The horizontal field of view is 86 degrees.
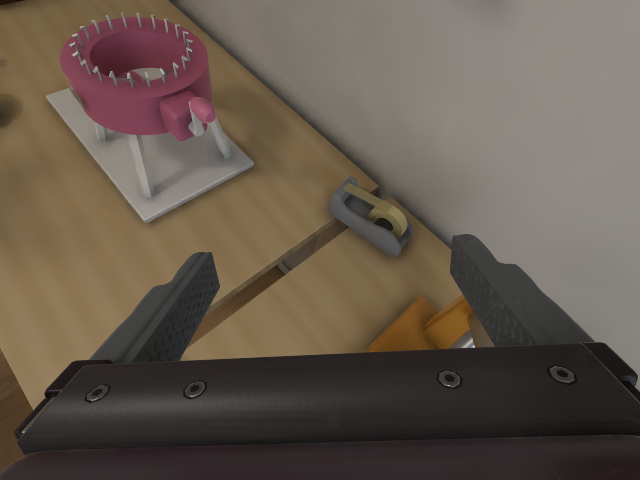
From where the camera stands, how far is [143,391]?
0.071 meters

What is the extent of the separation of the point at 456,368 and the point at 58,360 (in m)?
0.541

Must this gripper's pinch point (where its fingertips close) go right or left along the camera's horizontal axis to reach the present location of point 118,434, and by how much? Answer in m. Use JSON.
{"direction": "left", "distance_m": 0.041}

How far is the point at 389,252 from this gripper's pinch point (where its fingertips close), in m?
0.446

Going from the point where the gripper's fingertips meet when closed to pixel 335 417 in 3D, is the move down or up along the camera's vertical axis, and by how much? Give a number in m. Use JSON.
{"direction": "down", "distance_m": 0.021}

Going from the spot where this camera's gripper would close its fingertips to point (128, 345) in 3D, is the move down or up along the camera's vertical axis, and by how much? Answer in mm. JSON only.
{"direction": "down", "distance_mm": 21}

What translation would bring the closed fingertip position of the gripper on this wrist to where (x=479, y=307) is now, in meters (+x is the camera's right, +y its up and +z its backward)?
(0.055, -0.015, 0.034)

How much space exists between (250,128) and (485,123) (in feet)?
1.461

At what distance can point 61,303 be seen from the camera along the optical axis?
1.579 ft

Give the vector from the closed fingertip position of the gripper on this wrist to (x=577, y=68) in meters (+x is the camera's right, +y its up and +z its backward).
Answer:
(0.269, 0.193, -0.203)

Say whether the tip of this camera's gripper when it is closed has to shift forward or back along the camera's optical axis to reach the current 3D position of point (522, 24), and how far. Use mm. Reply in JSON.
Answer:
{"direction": "forward", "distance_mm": 217}

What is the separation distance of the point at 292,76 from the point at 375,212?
0.359 meters

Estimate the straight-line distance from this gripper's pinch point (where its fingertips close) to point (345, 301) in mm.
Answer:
395

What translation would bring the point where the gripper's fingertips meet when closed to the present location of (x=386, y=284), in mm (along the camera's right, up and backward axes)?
(106, -64, -410)

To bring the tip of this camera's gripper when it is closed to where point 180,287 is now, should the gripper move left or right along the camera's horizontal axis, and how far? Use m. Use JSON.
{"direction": "left", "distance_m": 0.060}

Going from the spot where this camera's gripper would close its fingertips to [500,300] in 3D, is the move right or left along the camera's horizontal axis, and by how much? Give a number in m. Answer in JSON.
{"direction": "right", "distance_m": 0.053}

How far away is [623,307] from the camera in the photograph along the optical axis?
468 millimetres

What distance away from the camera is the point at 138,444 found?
6.1 centimetres

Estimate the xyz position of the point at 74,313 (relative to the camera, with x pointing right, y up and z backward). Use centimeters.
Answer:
(-34.0, -10.2, -47.7)

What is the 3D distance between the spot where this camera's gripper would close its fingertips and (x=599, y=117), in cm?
39.4
